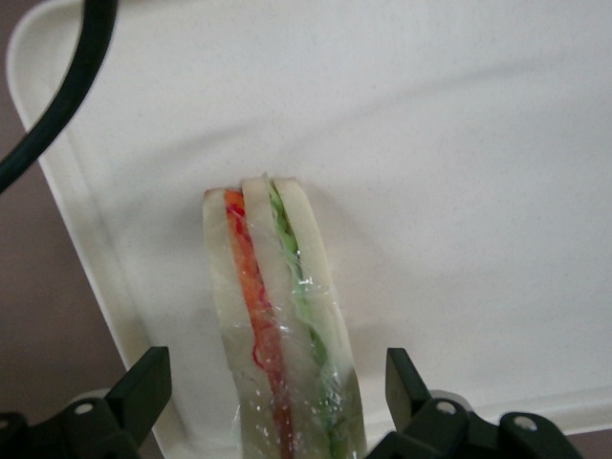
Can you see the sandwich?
yes
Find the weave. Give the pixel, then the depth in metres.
I can't see the weave here.
